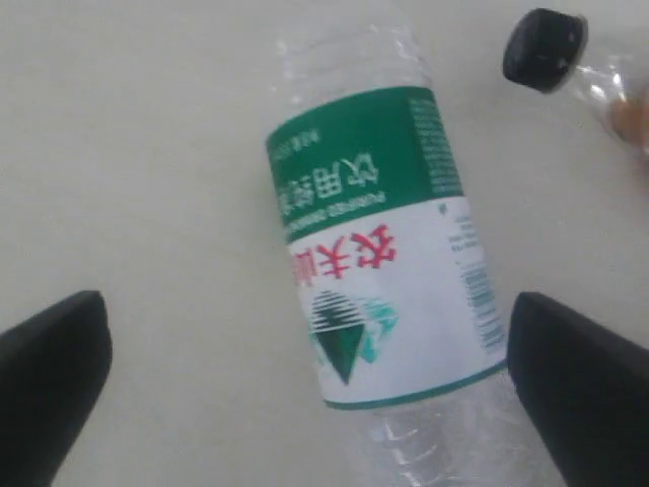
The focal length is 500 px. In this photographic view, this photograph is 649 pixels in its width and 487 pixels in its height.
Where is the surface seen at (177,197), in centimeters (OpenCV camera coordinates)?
(-5.9, -1.0, 20.5)

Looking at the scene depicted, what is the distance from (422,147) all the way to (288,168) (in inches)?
1.61

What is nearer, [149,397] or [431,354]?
[431,354]

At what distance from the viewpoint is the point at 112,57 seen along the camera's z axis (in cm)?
21.4

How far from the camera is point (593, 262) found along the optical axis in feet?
0.738

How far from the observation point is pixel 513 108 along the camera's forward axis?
23.8cm

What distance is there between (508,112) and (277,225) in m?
0.122

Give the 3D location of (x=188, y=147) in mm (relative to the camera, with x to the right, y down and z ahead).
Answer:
(-57, -31, 211)

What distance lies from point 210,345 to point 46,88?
0.125 m

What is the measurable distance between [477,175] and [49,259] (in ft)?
0.596

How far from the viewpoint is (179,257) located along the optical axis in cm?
20.0

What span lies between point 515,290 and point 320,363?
10.7 cm

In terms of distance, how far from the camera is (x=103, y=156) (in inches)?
8.04

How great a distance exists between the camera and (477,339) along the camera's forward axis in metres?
0.140

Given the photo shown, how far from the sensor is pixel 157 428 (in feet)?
0.611

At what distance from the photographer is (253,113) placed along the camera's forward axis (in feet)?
0.716

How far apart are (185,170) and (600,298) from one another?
18.8 cm

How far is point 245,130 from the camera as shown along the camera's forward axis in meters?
0.216

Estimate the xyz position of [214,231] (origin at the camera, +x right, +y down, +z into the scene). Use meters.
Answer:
(-0.044, 0.004, 0.205)

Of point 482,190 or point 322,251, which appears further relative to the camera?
point 482,190

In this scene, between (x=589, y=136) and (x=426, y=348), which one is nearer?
(x=426, y=348)
